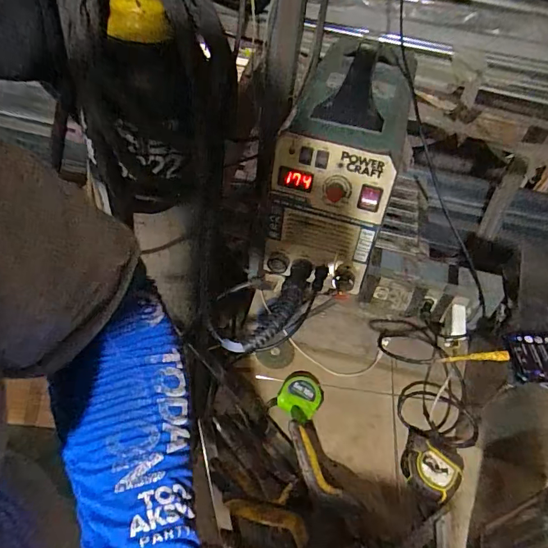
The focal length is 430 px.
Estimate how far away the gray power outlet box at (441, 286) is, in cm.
74.1
